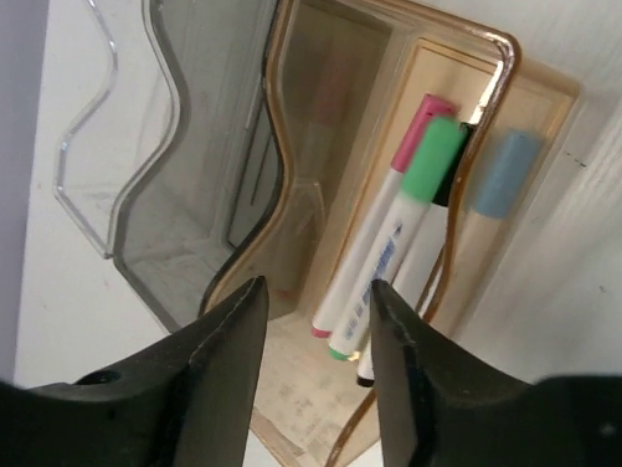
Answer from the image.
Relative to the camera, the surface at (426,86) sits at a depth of 19.1 centimetres.
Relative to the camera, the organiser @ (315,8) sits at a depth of 15.9 centimetres.
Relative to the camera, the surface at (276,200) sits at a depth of 19.9 centimetres.
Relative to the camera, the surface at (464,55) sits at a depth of 17.8 centimetres.
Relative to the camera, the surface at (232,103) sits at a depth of 25.9 centimetres.
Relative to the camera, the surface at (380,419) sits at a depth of 11.6 centimetres.
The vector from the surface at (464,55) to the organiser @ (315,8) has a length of 5.9 centimetres.
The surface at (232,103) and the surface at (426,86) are 11.1 centimetres apart.
